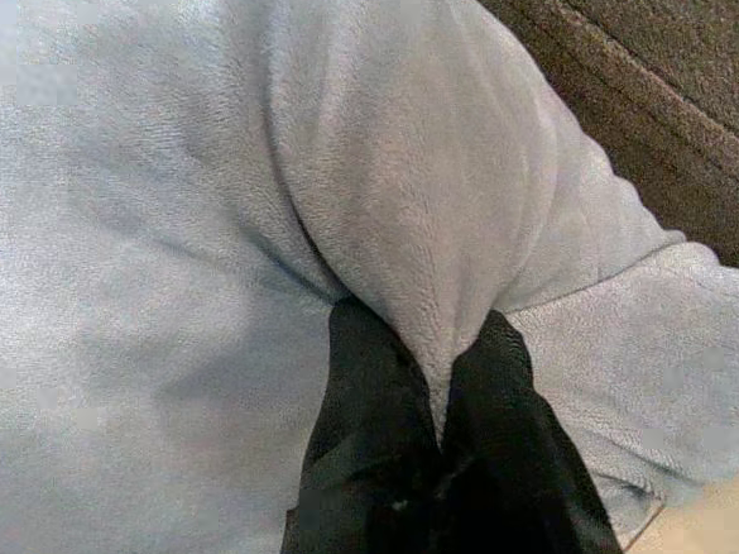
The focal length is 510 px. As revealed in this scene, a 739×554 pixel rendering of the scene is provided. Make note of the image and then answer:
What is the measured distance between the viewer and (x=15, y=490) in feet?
0.313

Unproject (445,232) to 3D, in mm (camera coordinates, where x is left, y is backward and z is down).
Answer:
(-11, -71, -6)

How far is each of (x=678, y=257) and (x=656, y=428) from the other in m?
0.039

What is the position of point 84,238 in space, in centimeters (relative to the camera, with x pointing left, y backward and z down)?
(5.0, -9.1, -0.7)

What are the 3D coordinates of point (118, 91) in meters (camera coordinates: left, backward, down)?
(0.038, -0.079, -0.028)

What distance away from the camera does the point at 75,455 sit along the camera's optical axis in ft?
0.319

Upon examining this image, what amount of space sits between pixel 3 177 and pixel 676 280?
13.2 centimetres

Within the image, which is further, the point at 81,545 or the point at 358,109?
the point at 81,545

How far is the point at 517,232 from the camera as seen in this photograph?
3.26 inches

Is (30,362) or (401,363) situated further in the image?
(30,362)

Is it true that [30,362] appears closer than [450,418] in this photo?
No

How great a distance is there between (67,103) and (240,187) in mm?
30

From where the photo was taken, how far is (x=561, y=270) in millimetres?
101

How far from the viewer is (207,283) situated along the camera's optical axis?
0.093m

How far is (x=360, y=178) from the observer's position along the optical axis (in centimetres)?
7.1

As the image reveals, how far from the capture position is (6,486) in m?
0.095

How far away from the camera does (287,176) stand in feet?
0.244

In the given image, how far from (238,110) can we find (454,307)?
1.65 inches

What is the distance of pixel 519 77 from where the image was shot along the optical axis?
3.31 inches
